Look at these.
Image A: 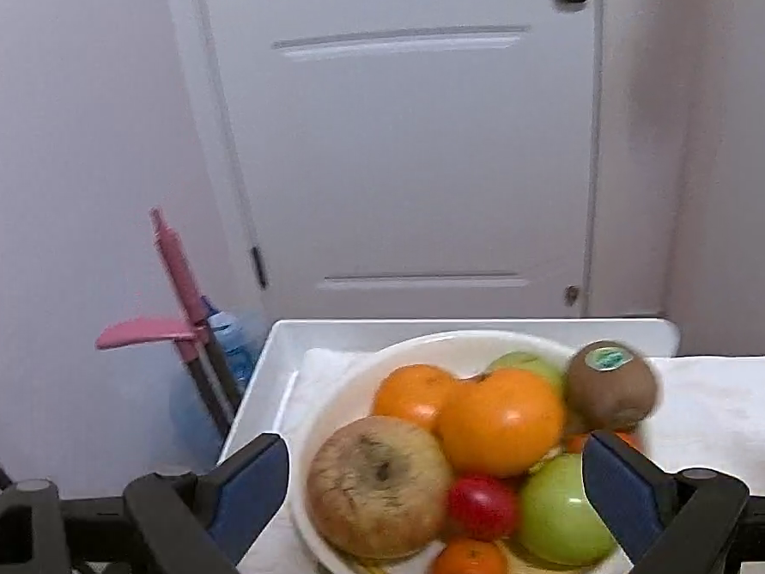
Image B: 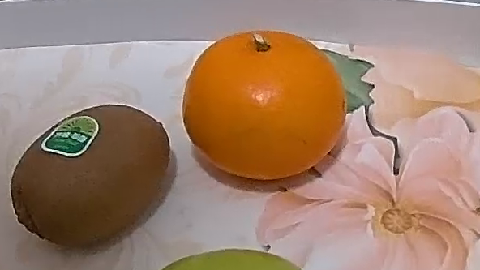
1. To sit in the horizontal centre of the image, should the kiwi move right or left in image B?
right
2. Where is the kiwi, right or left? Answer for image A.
right
